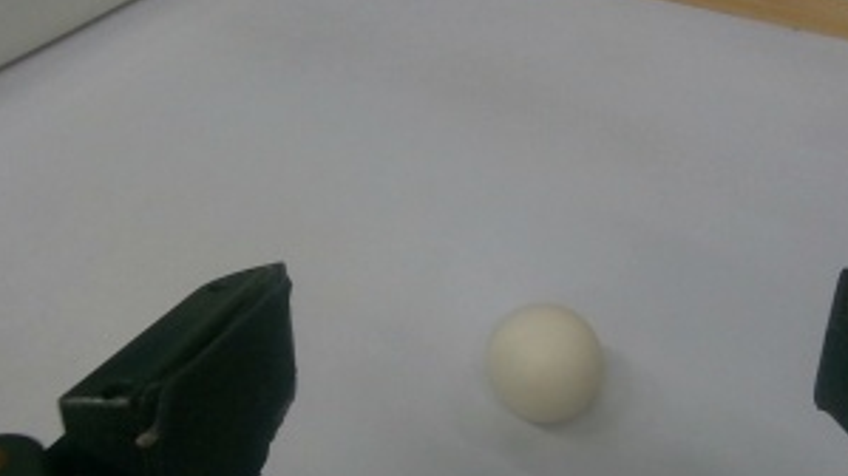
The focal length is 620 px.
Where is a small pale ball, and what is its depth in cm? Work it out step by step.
Position in the image: (545, 349)
Edges: (544, 304), (544, 423)
Size in the image = 423 − 304 = 119 px
Physical size ≈ 3.9 cm
Depth = focal length × physical size / size in the image = 620 × 3.9 / 119 = 20.3 cm
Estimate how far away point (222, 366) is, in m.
0.071
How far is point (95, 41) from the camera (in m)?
0.413
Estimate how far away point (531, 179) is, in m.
0.306
